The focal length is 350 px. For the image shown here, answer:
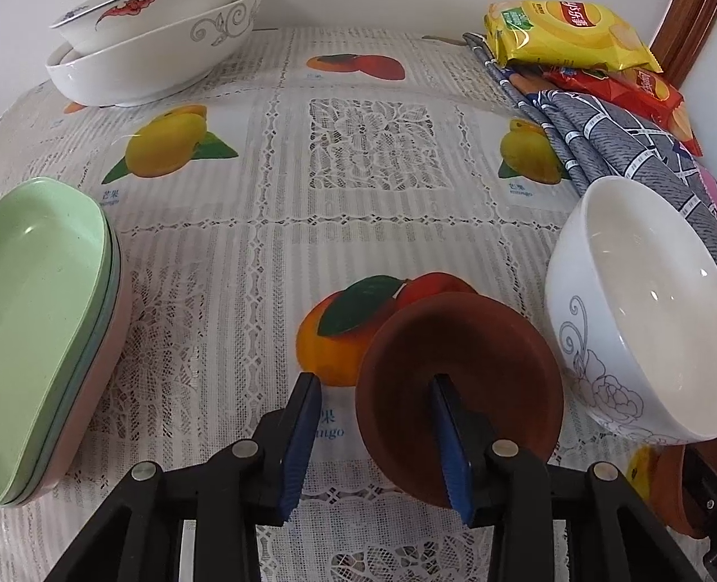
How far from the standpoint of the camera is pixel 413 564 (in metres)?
0.096

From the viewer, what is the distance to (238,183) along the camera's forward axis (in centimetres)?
17.1

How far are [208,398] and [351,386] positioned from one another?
0.056m

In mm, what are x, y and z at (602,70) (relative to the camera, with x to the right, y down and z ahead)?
(239, -224, 227)

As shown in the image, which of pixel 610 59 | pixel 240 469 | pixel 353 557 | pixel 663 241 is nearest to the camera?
pixel 240 469

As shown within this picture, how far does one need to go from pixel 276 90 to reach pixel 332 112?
0.051 meters

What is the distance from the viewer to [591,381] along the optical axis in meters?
0.095

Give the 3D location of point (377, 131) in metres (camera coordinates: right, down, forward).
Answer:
(0.011, -0.100, 0.200)

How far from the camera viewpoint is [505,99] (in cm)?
25.6

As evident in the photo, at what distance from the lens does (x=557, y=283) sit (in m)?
0.114

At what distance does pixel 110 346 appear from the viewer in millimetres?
100

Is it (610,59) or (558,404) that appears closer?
(558,404)

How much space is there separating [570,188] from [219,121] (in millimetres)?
242

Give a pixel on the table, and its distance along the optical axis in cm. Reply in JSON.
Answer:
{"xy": [368, 176], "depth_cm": 18.2}

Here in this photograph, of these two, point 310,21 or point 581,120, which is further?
point 310,21

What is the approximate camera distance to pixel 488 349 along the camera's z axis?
11.7 centimetres

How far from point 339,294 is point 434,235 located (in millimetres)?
57

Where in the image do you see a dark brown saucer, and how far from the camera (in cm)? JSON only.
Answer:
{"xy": [487, 367], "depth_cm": 11.8}

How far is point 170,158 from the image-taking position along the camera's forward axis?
0.573 ft
